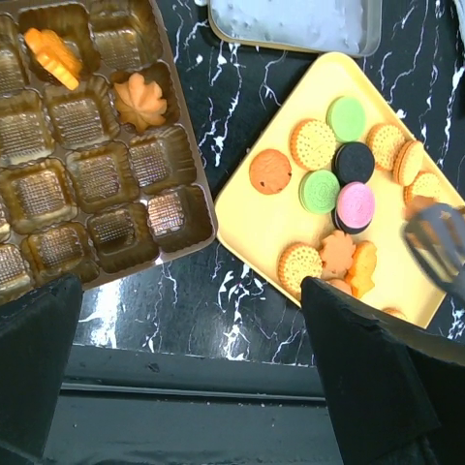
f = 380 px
Prompt: Splitting the image down the middle and listing items per half, on which half's list, right or left, does the cookies not appear?
Response: left

Prompt: Seen from the camera, to align the gripper with the cookies, should I move the gripper right or left?
Response: right

